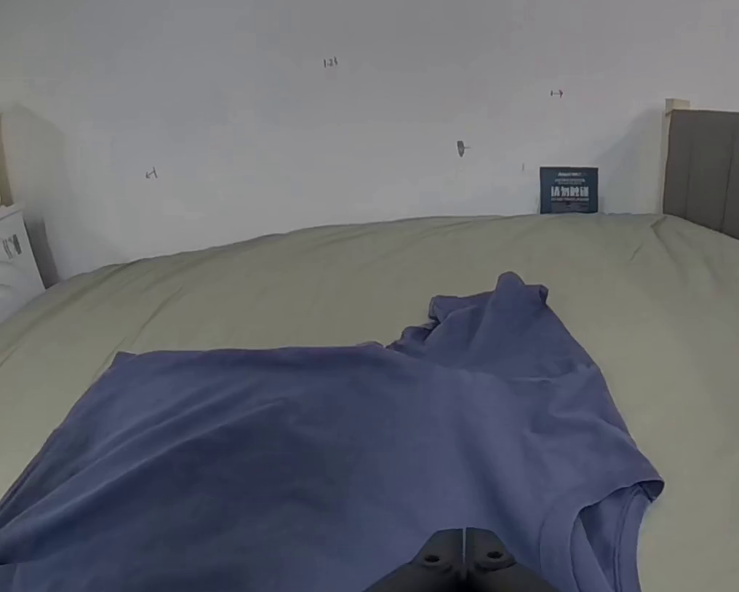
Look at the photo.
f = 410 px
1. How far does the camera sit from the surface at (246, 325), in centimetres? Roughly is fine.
About 60 cm.
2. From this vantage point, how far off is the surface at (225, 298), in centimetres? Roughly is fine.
About 73 cm from the camera.
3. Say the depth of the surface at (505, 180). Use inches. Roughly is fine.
44 in.
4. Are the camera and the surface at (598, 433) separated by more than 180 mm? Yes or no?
yes
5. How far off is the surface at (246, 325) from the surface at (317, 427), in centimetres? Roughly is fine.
It comes to 28 cm.
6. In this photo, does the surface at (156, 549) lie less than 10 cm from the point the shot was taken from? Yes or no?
no
